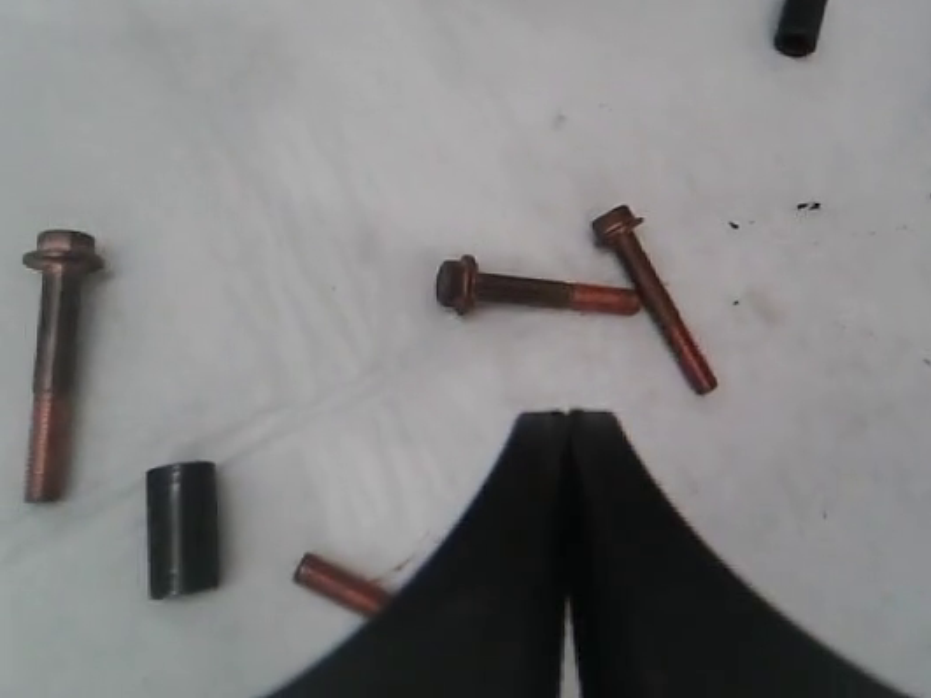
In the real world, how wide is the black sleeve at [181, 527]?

0.019 metres

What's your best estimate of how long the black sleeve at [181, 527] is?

0.033 metres

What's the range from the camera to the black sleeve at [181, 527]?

0.229 metres

